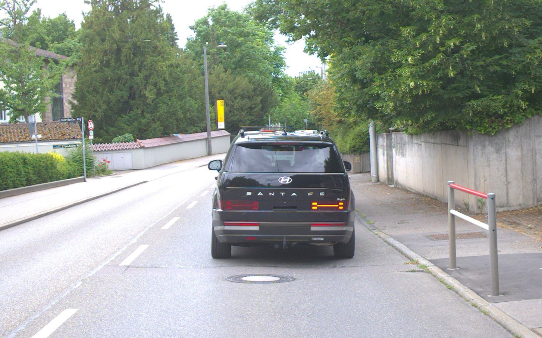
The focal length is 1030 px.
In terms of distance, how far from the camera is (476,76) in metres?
18.6

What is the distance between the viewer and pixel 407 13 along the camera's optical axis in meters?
21.3

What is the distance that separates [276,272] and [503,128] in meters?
7.60

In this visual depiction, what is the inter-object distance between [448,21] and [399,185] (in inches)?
524

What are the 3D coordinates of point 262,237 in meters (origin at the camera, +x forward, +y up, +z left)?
(12.49, -0.82, 0.11)

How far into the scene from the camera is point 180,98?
245ft

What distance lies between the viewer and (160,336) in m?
8.40

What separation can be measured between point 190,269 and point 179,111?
60.8 metres

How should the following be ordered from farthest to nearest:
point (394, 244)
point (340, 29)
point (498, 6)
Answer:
point (340, 29), point (498, 6), point (394, 244)

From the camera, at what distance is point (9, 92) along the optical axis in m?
62.9

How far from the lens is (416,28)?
22620 mm

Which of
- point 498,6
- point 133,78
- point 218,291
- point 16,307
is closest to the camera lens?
point 16,307

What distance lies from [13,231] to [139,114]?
5134 centimetres

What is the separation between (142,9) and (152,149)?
13987 millimetres

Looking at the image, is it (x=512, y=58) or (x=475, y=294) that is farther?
(x=512, y=58)

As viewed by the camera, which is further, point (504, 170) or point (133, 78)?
point (133, 78)

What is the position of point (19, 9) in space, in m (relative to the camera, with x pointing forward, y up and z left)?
(64.54, 9.94, 15.77)

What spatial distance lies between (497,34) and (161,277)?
894 cm

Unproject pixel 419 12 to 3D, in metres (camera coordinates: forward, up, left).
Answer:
(19.45, 2.94, -2.80)

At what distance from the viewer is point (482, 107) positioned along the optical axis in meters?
18.6

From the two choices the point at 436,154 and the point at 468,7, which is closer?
the point at 468,7

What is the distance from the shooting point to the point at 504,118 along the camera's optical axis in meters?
18.8

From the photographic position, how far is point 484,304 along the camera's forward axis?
9.82m
